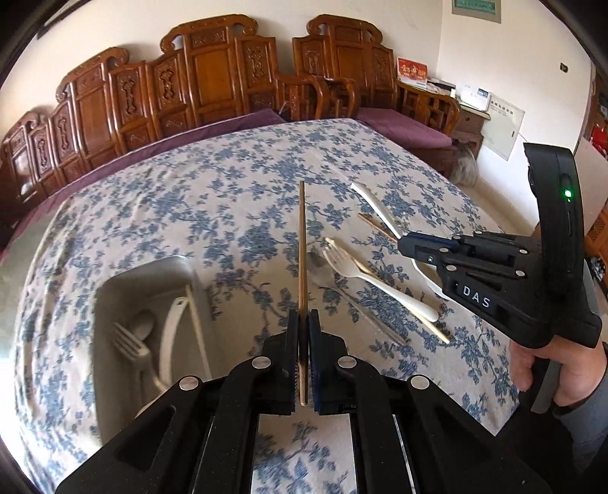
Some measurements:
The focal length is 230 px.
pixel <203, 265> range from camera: 0.272m
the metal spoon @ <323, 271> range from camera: 0.269m
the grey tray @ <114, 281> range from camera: 0.190m
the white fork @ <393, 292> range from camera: 0.242m
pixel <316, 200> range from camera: 0.358m
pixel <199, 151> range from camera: 0.496m
